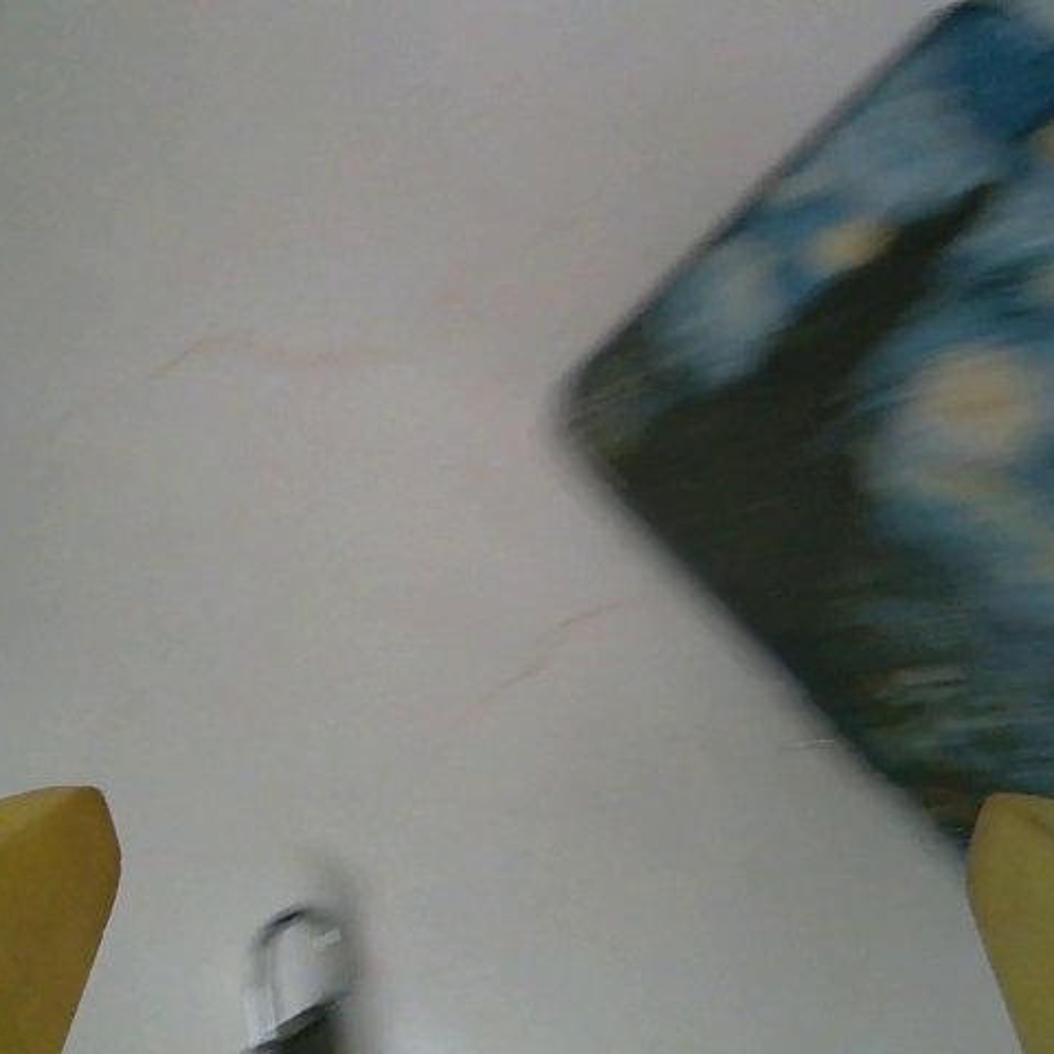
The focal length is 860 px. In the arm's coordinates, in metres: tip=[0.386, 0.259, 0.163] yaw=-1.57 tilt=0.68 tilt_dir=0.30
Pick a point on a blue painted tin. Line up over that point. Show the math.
Blue painted tin: pixel (932, 481)
Going straight down, the gripper lands at: (663, 748)
Offset right in the image ≈ 0.057 m
Offset up in the image ≈ 0.054 m
Image right, in the arm's axes = (cos(yaw), sin(yaw)) = (cos(-1.57), sin(-1.57)) = (0.001, -1.000)
Image up, in the arm's axes = (-sin(yaw), cos(yaw)) = (1.000, 0.001)
Move = offset right * image right + offset up * image up = 0.057 * (0.001, -1.000) + 0.054 * (1.000, 0.001) = (0.054, -0.057) m
Goal = tip + move = (0.386, 0.259) + (0.054, -0.057) = (0.440, 0.202) m
Distance to move = sqrt(0.054^2 + (-0.057)^2) = 0.079 m
Already lined up (within 0.02 m)? 0.079 >= 0.02, so no
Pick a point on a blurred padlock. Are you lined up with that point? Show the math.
Blurred padlock: pixel (293, 978)
Going straight down, the gripper lands at: (663, 748)
Offset right in the image ≈ -0.108 m
Offset up in the image ≈ -0.069 m
Image right, in the arm's axes = (cos(yaw), sin(yaw)) = (cos(-1.57), sin(-1.57)) = (0.001, -1.000)
Image up, in the arm's axes = (-sin(yaw), cos(yaw)) = (1.000, 0.001)
Move = offset right * image right + offset up * image up = -0.108 * (0.001, -1.000) + (-0.069) * (1.000, 0.001) = (-0.069, 0.108) m
Goal = tip + move = (0.386, 0.259) + (-0.069, 0.108) = (0.317, 0.367) m
Distance to move = sqrt((-0.069)^2 + 0.108^2) = 0.128 m
Lined up (within 0.02 m)? 0.128 >= 0.02, so no
